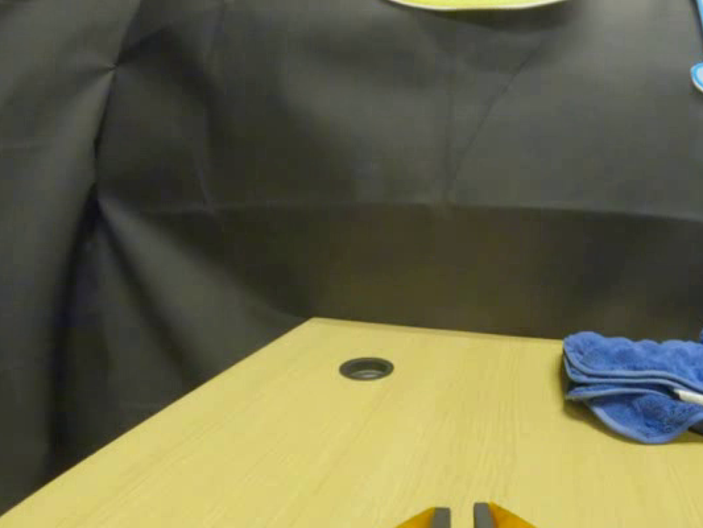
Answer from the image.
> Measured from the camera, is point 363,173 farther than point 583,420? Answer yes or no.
Yes.
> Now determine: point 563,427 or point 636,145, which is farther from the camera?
Point 636,145.
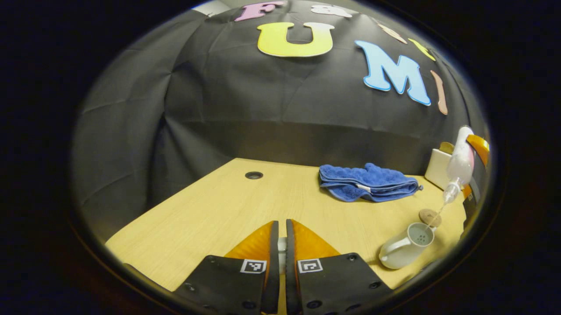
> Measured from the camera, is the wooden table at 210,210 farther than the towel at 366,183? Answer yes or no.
No.
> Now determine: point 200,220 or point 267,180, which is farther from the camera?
Point 267,180.
